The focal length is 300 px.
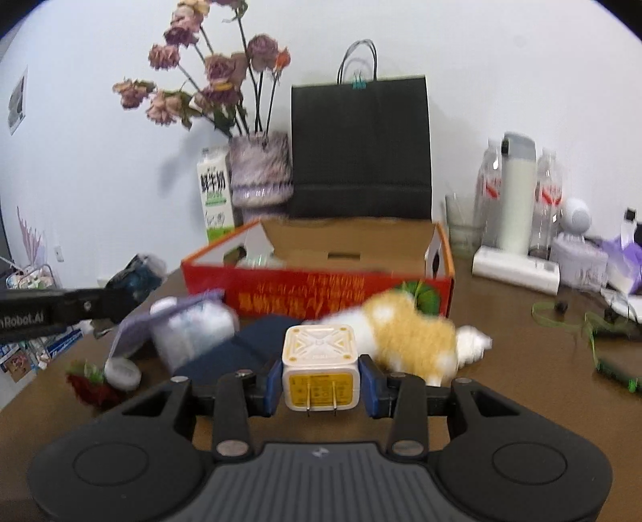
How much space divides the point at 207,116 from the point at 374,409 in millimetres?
611

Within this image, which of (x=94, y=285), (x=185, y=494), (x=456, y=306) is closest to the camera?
(x=185, y=494)

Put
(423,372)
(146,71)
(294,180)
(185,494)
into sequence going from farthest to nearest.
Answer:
(146,71) → (294,180) → (423,372) → (185,494)

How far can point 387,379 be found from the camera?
103 millimetres

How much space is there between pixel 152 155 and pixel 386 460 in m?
0.942

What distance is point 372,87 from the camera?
43.5 centimetres

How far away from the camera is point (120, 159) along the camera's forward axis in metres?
0.749

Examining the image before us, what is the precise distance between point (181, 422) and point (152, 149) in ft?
2.970

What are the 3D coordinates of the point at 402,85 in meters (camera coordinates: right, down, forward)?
(0.137, -0.347, 0.408)

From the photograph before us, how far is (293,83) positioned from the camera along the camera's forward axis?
0.544 meters

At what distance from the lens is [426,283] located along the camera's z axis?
0.900 ft

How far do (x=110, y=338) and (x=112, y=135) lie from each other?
0.804 metres

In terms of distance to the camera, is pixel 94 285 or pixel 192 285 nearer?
pixel 192 285

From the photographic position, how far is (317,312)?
0.326 meters

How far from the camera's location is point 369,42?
46.2 centimetres

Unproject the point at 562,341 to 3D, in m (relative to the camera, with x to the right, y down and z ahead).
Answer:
(0.280, 0.060, 0.260)

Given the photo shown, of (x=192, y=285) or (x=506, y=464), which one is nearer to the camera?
(x=506, y=464)

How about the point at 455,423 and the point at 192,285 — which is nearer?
the point at 455,423

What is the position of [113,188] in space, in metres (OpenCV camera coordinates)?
(-0.722, -0.350, 0.806)

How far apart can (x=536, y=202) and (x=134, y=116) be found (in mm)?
1096

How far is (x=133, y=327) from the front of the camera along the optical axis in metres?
0.251

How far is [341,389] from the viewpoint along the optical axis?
12.8 cm

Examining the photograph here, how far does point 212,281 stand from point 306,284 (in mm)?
126
